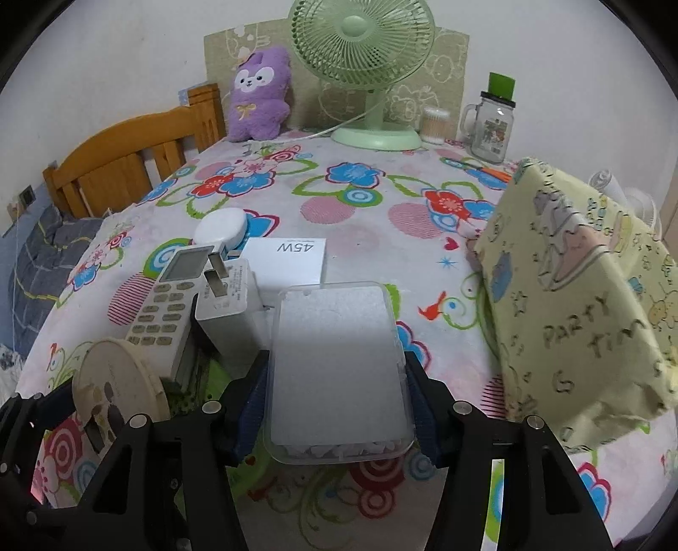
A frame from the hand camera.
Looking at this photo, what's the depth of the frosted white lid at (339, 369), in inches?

around 3.9 in

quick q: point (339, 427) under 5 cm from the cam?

no

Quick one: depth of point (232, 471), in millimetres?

around 91 mm

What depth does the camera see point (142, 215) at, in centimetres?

around 26.1 cm

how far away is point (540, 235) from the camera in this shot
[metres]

around 0.098 m

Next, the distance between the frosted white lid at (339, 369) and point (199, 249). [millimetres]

around 146 mm

